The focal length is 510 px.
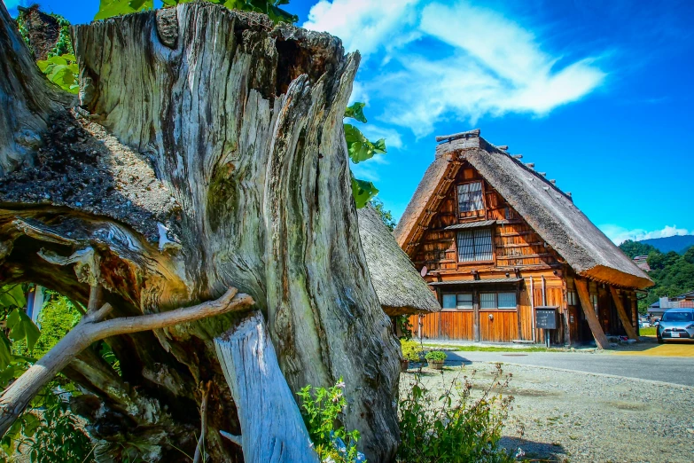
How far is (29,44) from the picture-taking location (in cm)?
444

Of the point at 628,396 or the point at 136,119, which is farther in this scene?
the point at 628,396

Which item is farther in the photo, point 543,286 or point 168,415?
point 543,286

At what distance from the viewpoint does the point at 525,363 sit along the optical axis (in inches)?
475

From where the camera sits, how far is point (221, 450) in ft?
9.30

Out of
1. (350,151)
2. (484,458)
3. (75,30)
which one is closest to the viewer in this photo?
(75,30)

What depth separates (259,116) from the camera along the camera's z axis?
9.36ft

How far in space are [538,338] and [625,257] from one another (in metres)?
8.77

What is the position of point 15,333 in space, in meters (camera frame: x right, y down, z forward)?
(-2.28, 0.70, 3.48)

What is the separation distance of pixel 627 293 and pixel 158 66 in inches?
1019

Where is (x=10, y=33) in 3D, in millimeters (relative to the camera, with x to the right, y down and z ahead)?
(-1581, -930, 2375)

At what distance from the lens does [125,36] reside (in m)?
2.71

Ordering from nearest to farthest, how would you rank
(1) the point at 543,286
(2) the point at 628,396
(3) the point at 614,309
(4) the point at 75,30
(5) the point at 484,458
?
1. (4) the point at 75,30
2. (5) the point at 484,458
3. (2) the point at 628,396
4. (1) the point at 543,286
5. (3) the point at 614,309

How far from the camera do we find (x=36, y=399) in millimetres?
3479

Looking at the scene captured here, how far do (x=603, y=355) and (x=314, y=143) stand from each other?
1470cm

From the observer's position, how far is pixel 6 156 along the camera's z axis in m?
2.24

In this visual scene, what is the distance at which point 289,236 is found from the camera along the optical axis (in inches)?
109

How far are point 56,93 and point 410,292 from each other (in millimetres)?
9093

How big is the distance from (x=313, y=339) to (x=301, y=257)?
45cm

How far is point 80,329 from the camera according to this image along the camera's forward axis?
7.63ft

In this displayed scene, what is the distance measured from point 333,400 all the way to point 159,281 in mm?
1003

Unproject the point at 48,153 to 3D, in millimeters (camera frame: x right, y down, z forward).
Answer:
(-1402, -364, 2375)
